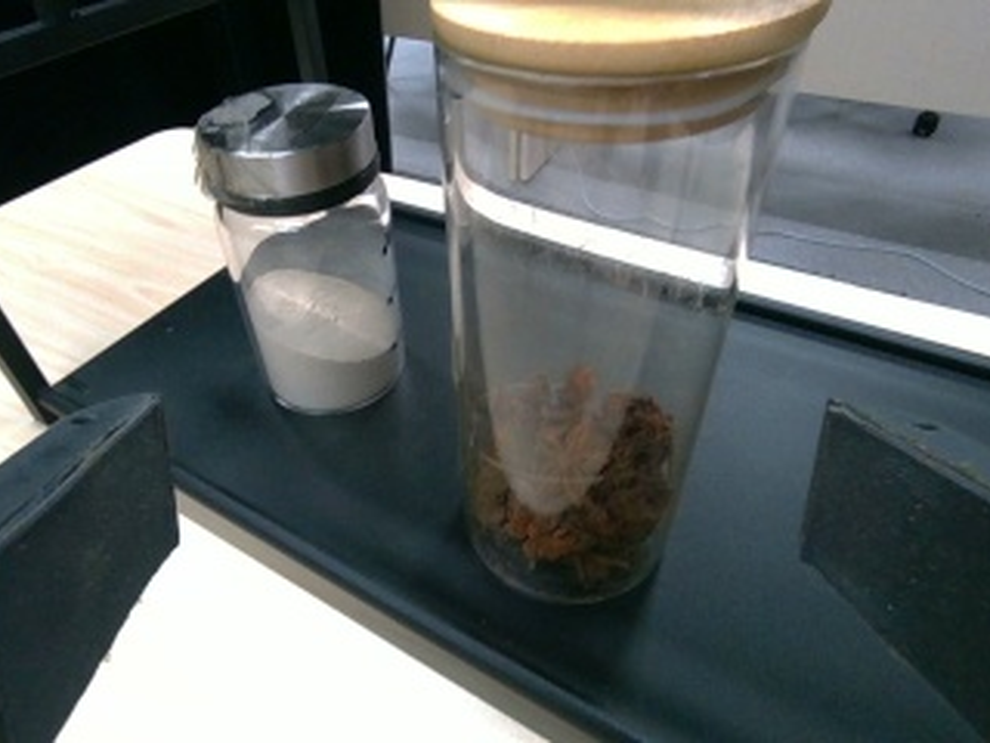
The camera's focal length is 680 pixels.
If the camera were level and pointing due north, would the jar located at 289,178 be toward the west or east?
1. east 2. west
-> 2. west
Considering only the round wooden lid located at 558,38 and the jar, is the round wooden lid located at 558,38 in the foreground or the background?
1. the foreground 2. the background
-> 1. the foreground
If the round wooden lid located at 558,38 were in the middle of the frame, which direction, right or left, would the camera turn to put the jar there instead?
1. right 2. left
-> 2. left
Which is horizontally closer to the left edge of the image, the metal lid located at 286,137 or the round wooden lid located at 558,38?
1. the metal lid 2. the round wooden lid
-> 1. the metal lid
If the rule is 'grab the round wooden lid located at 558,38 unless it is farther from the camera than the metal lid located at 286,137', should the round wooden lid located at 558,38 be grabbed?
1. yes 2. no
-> 1. yes
